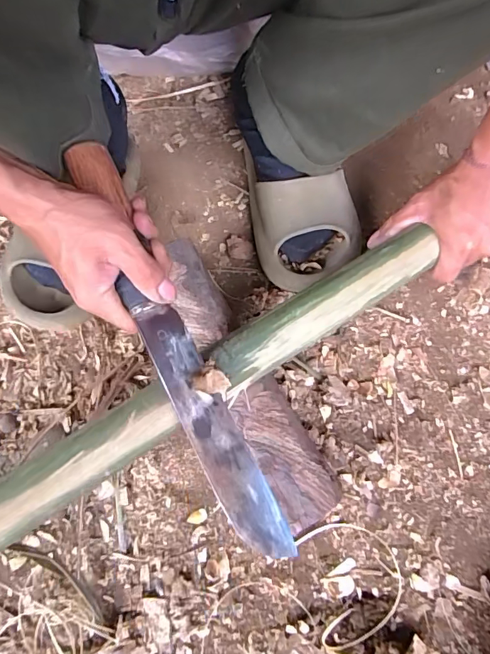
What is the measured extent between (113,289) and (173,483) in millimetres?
192

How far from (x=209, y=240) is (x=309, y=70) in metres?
0.201

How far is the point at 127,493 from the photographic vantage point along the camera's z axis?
0.403m

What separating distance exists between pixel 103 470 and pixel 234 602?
167mm

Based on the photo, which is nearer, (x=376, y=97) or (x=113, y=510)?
(x=376, y=97)

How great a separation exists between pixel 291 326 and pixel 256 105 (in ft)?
0.681

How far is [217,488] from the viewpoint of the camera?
33.0 centimetres

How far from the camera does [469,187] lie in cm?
37.7

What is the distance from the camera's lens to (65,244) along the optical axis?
0.307m

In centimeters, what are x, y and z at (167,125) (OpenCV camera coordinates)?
(-9.5, -24.7, 55.2)

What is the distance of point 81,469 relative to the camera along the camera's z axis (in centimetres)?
32.8

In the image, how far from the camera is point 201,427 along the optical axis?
1.100 ft

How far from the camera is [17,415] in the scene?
424 millimetres

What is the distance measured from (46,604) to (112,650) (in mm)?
67

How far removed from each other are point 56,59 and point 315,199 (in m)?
0.254

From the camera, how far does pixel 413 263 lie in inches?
15.78

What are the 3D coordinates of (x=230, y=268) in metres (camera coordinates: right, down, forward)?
(-0.016, -0.063, 0.484)

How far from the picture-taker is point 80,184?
34.2 cm

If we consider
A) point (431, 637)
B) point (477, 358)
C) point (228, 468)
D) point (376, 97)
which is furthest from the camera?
point (477, 358)

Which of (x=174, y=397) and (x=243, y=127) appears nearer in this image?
(x=174, y=397)

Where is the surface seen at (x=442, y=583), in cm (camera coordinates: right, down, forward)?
(16.9, 22.0, 38.5)

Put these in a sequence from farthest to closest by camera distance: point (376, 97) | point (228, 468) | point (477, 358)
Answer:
point (477, 358) → point (228, 468) → point (376, 97)
